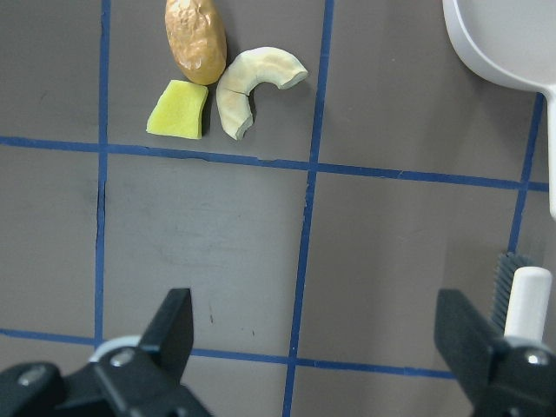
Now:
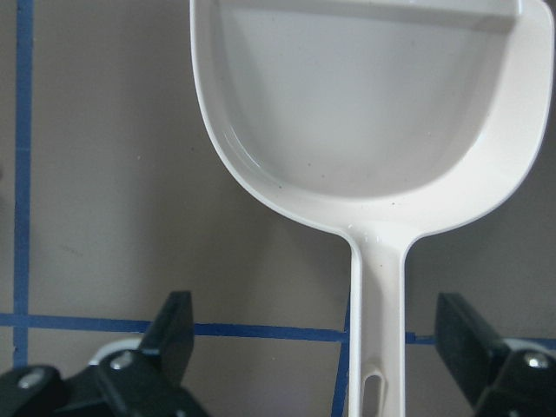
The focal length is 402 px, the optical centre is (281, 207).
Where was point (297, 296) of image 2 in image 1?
[489, 156]
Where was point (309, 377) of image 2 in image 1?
[495, 213]
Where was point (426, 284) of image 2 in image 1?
out of view
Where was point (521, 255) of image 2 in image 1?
out of view
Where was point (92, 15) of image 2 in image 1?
out of view
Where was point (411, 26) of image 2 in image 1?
out of view
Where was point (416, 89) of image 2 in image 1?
out of view
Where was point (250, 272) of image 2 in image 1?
[458, 139]
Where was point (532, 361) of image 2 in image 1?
on the gripper
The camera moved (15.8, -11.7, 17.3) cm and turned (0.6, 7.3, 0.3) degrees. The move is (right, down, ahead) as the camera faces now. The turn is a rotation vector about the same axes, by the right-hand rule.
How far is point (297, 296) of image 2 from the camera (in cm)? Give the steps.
In image 1: (489, 156)
Lens distortion: small
With the camera's turn undone = (489, 156) rotated by (-0.6, -7.3, -0.3) degrees = (427, 162)
Shift in y = 162 - 296 = -134 px
Pixels from centre = 162 - 207 = -45 px
Depth = (focal length * move down - pixels from centre * move ahead) / shift = (402 * (-11.7) - (-45) * 17.3) / (-134) = (-4703.4 - (-778.5)) / (-134) = -3924.9 / (-134) = 29.3 cm
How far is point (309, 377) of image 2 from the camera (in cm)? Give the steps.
In image 1: (495, 213)
Lens distortion: small
With the camera's turn undone = (495, 213) rotated by (-0.6, -7.3, -0.3) degrees = (433, 216)
Shift in y = 216 - 377 = -161 px
Pixels from centre = 216 - 207 = 9 px
Depth = (focal length * move down - pixels from centre * move ahead) / shift = (402 * (-11.7) - 9 * 17.3) / (-161) = (-4703.4 - 155.7) / (-161) = -4859.1 / (-161) = 30.2 cm
